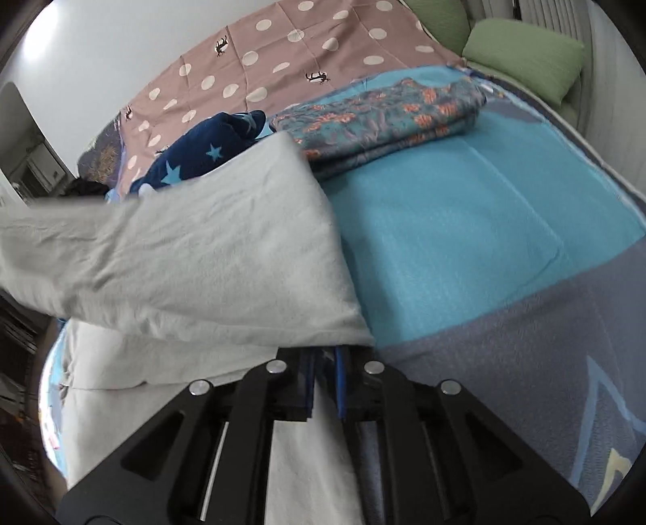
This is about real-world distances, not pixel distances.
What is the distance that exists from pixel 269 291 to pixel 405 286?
72mm

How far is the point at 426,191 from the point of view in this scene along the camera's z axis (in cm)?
16.5

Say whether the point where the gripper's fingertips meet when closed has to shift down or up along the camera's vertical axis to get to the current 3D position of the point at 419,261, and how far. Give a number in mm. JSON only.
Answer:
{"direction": "up", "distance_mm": 33}

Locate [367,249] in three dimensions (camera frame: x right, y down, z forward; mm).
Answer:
(27, -4, 151)

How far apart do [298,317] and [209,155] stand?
31.5cm

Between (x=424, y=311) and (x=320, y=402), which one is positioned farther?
(x=424, y=311)

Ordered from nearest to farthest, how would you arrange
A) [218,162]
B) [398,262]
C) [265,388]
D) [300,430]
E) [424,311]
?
[265,388]
[300,430]
[424,311]
[398,262]
[218,162]

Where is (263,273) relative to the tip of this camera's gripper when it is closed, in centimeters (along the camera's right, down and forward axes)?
(-3.3, -2.7, 0.1)

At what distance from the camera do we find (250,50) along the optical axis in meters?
0.72

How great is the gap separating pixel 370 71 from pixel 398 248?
72.1 cm

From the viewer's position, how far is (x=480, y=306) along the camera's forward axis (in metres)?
0.11

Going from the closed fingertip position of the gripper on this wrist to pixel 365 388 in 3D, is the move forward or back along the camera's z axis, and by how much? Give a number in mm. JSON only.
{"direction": "back", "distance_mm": 57}

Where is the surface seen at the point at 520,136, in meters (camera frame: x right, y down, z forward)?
(0.247, -0.150, 0.209)

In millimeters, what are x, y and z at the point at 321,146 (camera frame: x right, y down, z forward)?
(-1, -90, 191)

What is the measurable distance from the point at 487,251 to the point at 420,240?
0.04 m

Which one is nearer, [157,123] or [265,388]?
[265,388]

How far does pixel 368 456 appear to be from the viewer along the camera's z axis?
0.08 m

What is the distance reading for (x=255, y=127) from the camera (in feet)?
1.30

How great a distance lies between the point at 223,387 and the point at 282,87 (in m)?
0.83

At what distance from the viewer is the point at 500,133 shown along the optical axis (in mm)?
210

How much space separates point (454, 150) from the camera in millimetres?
189

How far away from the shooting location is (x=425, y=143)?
0.20 metres

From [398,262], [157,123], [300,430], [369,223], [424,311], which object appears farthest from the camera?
[157,123]

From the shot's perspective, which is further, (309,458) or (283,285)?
(283,285)

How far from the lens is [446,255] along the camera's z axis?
0.13m

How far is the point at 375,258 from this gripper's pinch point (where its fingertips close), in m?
0.05

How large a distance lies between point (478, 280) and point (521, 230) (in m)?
0.06
